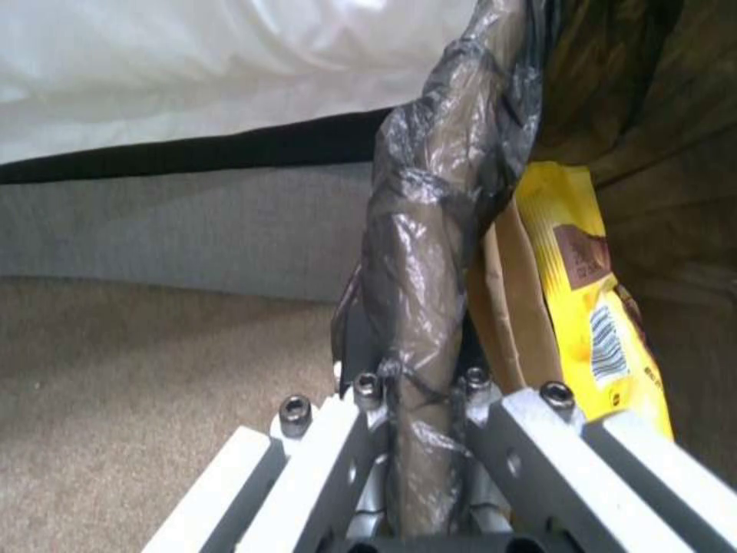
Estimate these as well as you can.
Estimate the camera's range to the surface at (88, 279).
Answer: Looks like 49 cm.
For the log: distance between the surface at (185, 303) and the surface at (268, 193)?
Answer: Roughly 18 cm.
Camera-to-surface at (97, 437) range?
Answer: The depth is 40 cm.
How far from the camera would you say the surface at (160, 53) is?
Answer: 24 cm.
